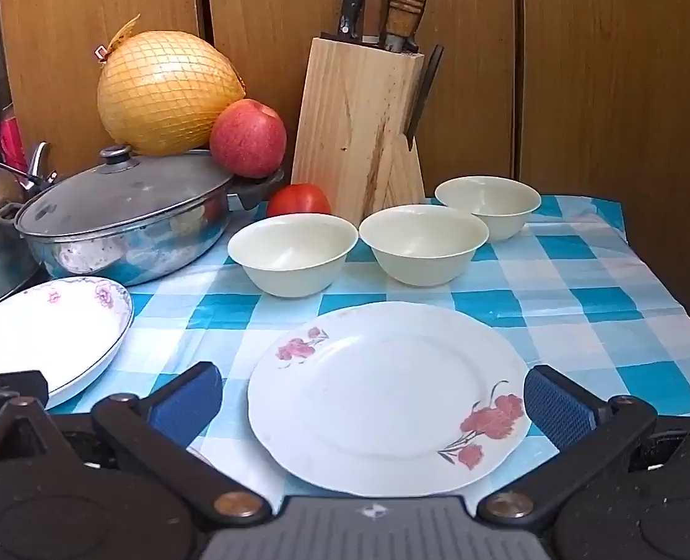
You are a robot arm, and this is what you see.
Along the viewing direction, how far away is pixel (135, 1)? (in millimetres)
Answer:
Maybe 484 millimetres.
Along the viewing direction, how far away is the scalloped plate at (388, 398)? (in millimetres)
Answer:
Maybe 281 millimetres.
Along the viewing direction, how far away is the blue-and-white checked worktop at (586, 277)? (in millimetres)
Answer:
Maybe 400 millimetres.
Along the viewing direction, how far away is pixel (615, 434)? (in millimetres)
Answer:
Maybe 70 millimetres.
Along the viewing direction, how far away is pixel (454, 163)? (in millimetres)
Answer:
Maybe 562 millimetres.
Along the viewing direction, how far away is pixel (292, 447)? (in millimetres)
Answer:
Maybe 243 millimetres.
